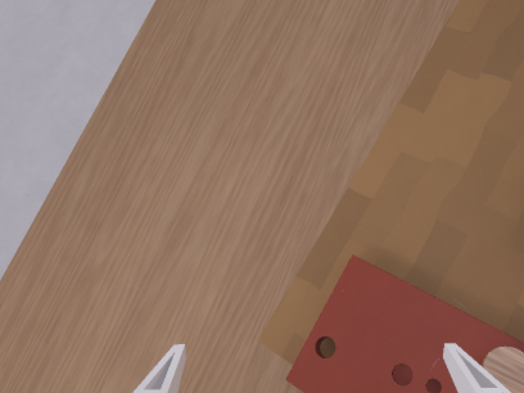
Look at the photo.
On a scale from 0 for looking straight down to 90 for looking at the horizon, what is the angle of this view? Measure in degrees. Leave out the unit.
28
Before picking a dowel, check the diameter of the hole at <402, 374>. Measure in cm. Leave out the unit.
1.5
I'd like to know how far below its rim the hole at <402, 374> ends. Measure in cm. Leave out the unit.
0.8
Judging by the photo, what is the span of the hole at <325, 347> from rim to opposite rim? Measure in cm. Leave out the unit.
1.6
